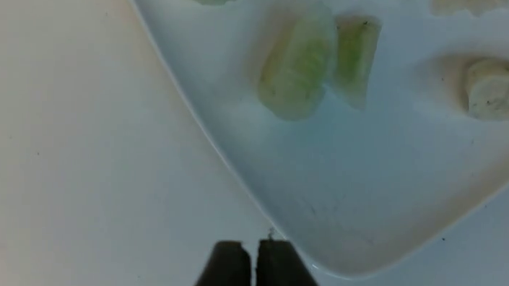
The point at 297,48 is 1 inch above the tabletop.
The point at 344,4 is 0 inches above the tabletop.
